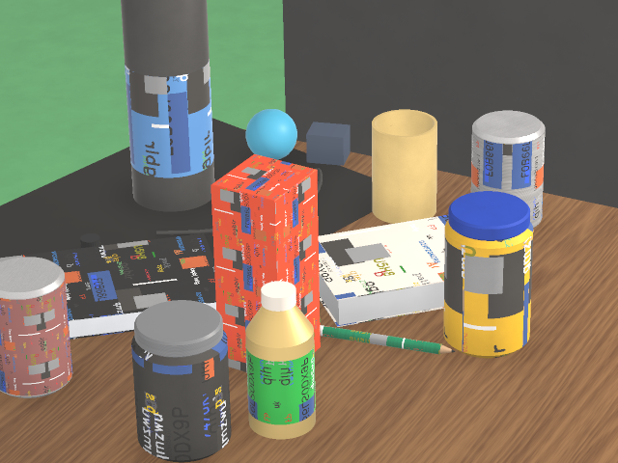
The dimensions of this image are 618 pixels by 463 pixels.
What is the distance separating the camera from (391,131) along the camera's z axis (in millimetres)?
2247

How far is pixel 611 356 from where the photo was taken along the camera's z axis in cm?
198.9

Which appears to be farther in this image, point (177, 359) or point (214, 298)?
point (214, 298)

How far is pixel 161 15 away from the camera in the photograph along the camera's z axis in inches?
85.05

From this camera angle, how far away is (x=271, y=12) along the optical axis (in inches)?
180.96

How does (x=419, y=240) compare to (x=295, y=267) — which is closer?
(x=295, y=267)

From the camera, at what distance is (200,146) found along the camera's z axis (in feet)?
7.361

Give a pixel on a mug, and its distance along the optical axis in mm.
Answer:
(404, 166), 2197 mm

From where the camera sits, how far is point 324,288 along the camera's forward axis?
6.807 ft

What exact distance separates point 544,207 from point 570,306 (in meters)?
0.208

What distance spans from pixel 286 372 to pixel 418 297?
25.6cm

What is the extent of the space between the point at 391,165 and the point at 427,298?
0.192m

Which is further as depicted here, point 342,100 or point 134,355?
point 342,100

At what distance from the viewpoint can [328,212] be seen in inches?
88.79

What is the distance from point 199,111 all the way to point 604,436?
597 mm

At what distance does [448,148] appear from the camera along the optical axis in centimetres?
266.1

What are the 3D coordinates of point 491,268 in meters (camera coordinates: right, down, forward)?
(0.164, 0.034, 1.939)

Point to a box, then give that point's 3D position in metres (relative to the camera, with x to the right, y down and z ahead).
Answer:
(264, 243), at (-0.040, 0.011, 1.898)

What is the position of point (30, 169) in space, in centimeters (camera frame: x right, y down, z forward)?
(-51.1, -11.4, 394.0)
